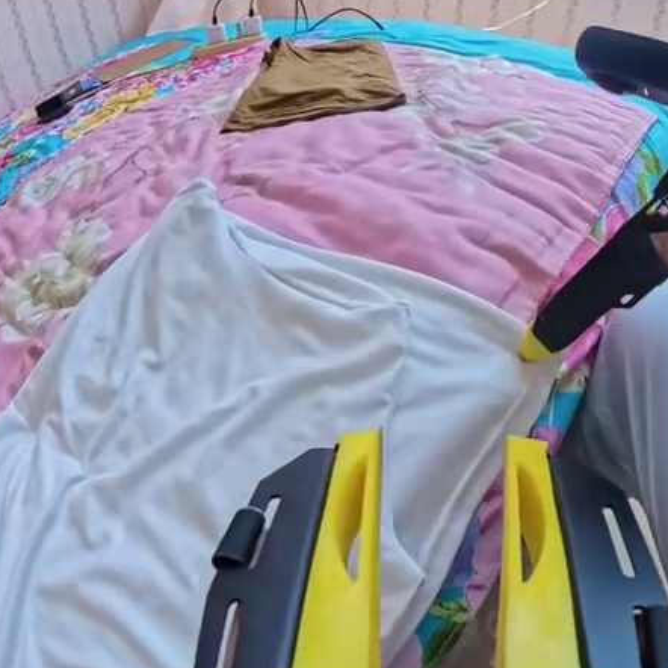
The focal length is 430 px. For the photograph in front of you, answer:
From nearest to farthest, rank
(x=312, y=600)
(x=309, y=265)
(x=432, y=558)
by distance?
(x=312, y=600)
(x=432, y=558)
(x=309, y=265)

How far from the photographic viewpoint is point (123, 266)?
337 millimetres

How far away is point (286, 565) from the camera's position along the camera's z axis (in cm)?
7.5

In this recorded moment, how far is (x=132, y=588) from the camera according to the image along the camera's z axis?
0.187 meters

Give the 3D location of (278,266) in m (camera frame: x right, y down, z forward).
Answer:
(-0.038, -0.046, 0.297)

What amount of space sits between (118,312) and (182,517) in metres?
0.172

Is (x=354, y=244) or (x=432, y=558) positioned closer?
(x=432, y=558)

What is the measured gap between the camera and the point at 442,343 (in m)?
0.262

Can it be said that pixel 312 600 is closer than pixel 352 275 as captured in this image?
Yes

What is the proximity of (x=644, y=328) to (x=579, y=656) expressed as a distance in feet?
0.978

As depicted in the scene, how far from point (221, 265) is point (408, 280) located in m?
0.130

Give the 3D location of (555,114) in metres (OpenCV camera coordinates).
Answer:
(0.260, -0.299, 0.473)

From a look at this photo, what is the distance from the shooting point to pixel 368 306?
28.0 centimetres

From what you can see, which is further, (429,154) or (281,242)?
(429,154)

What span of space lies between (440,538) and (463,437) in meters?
0.060

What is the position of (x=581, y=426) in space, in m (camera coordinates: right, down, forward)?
(0.214, 0.076, 0.322)

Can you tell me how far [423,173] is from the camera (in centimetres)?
38.5

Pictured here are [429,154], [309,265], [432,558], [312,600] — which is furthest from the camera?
[429,154]

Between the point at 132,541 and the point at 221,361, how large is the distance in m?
0.119

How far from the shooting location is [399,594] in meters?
0.187

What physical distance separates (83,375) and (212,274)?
117 millimetres

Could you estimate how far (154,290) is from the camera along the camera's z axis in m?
0.309

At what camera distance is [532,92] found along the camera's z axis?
53.4 centimetres
